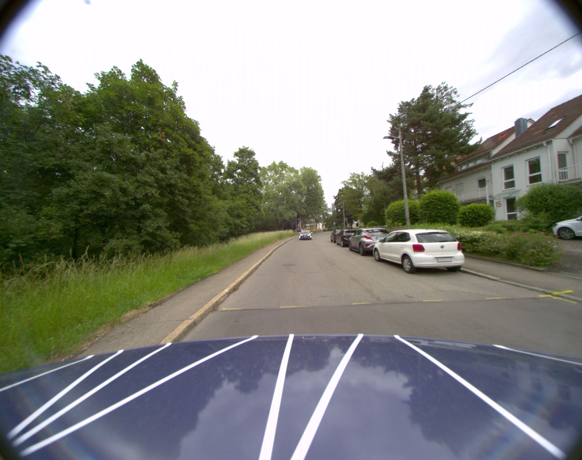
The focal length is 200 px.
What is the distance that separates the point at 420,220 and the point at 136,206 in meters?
10.5

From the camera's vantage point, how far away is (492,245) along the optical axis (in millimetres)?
6449

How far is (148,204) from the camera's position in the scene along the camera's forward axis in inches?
377

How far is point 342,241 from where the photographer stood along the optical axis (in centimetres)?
1206

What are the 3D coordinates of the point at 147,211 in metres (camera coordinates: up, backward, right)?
(0.81, -8.12, -5.75)

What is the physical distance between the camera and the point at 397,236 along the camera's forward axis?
7514 millimetres

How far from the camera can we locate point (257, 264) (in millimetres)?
9915

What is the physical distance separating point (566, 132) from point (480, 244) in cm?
1783

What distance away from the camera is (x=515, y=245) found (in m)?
6.04

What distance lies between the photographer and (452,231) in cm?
619

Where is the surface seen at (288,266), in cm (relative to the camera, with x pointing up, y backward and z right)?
(-160, -964, -17)

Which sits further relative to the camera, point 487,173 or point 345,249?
point 487,173

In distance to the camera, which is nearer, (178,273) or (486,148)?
(178,273)

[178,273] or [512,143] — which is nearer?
[178,273]

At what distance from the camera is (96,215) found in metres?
6.89

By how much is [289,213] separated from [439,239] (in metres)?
40.5

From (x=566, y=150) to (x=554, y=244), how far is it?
54.3ft

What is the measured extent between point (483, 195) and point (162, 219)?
62.6 ft

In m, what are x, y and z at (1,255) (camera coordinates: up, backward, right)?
(-0.58, -5.18, -7.38)

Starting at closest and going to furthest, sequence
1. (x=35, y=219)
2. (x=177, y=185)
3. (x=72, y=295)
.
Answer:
1. (x=72, y=295)
2. (x=35, y=219)
3. (x=177, y=185)

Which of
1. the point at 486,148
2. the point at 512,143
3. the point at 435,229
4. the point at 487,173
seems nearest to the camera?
the point at 435,229

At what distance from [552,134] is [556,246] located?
16554 millimetres

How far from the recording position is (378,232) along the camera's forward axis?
356 inches
